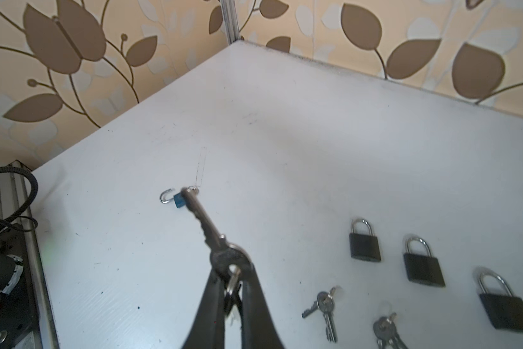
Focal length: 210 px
<question>Counting sideways only, which of the small blue padlock near (178, 199) or the black padlock near (422, 265) sits farther from the right side of the frame?</question>
<answer>the small blue padlock</answer>
<question>If both were the same real size, which would look smaller in the photo: the black padlock near (422, 265) or the small blue padlock near (178, 199)?</question>
<answer>the small blue padlock</answer>
<question>An arm moving in from the image's left side grabs the first object it reaches horizontally. Which is it, the black padlock near (422, 265) or the small blue padlock near (178, 199)?</question>
<answer>the small blue padlock</answer>
<question>A rangefinder aimed at the small blue padlock near (178, 199) accidentally measured the black padlock near (422, 265) instead. Is the resulting reading for the small blue padlock near (178, 199) too low or too high?</question>
<answer>too low</answer>
<question>Picture a shutter sliding down over the image from the top. Which gets covered first: the small blue padlock near (178, 199) or the black padlock near (422, 265)?</question>
<answer>the small blue padlock</answer>
